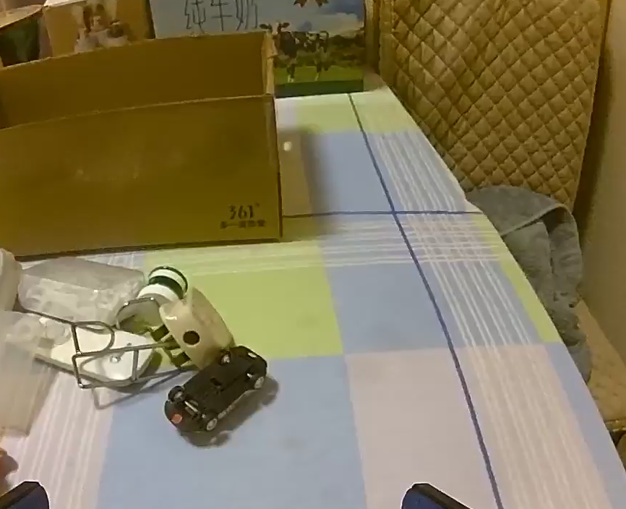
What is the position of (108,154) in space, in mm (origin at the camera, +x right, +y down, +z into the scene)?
(-153, -81, 389)

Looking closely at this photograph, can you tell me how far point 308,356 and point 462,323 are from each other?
0.384 feet

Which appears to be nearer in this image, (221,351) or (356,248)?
(221,351)

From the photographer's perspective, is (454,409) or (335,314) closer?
(454,409)

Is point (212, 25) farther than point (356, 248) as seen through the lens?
Yes

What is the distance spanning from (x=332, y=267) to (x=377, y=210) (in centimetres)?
9.7

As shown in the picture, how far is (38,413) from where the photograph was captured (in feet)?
1.000

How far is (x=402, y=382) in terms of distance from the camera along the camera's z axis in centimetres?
33.4

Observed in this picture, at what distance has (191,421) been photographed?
284mm

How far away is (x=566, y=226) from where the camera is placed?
34.78 inches

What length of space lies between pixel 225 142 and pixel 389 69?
50.0cm

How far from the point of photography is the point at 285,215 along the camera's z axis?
19.29 inches

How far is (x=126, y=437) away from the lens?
294 millimetres

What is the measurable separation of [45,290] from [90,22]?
1.379ft

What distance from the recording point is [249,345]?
0.359 meters

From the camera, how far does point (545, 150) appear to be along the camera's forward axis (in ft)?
2.949

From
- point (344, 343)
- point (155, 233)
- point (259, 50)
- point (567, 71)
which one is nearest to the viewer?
point (344, 343)

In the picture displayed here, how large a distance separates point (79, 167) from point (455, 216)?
1.087 ft

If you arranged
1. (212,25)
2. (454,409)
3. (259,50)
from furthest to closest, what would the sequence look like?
(212,25) → (259,50) → (454,409)

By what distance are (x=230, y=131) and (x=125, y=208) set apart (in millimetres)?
109

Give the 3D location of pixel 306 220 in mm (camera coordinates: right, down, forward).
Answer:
(-6, -30, 484)

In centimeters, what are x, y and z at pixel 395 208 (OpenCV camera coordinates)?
(7.7, -4.4, 50.4)

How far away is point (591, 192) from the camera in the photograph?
980mm
